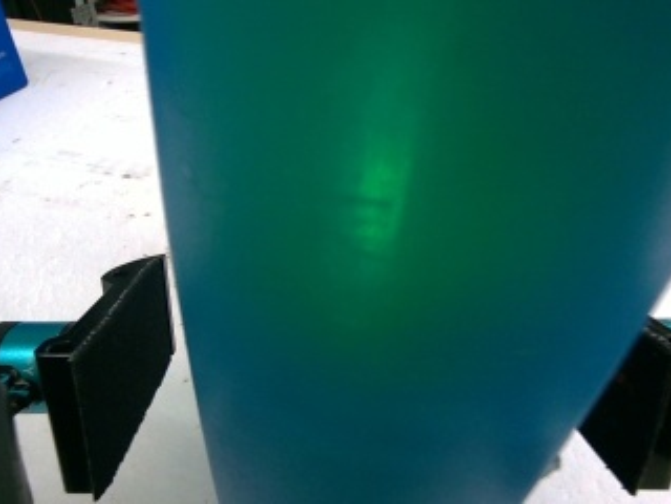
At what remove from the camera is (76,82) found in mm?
349

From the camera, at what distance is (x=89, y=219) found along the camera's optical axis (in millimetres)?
221

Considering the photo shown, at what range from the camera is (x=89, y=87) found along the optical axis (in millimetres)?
343

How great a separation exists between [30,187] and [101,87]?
144mm

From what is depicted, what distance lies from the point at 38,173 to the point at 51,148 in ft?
0.095

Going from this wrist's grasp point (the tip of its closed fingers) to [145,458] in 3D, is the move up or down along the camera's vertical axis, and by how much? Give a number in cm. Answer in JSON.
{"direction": "down", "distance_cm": 5.8}

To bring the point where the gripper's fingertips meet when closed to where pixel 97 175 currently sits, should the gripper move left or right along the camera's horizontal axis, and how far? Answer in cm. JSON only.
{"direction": "left", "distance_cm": 13.6}

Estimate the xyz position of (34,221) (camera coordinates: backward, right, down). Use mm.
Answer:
(-217, -152, -15)

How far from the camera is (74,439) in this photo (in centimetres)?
6.5

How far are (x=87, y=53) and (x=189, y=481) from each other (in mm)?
411

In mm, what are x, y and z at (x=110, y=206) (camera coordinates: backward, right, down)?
(-229, -118, -24)

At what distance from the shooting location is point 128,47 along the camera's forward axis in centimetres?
41.6

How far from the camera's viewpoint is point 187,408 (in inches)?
5.93

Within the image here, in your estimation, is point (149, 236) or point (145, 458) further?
point (149, 236)

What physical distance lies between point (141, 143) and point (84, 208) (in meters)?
0.071

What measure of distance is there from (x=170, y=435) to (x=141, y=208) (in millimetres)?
129

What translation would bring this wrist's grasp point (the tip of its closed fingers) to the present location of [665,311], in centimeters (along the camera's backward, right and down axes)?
(-8.8, 13.8, 1.8)

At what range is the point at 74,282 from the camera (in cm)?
18.9

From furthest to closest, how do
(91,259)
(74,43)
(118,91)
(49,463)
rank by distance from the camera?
(74,43) → (118,91) → (91,259) → (49,463)

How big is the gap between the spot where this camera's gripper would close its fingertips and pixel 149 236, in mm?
136

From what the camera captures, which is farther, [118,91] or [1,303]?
[118,91]

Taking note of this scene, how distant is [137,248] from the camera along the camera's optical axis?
0.207 metres

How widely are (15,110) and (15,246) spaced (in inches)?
6.47

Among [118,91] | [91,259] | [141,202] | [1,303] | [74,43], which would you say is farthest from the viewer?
[74,43]

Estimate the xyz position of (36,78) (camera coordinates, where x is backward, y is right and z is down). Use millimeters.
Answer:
(-351, -245, -142)

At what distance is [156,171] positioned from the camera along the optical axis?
0.846ft

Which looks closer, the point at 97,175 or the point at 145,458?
the point at 145,458
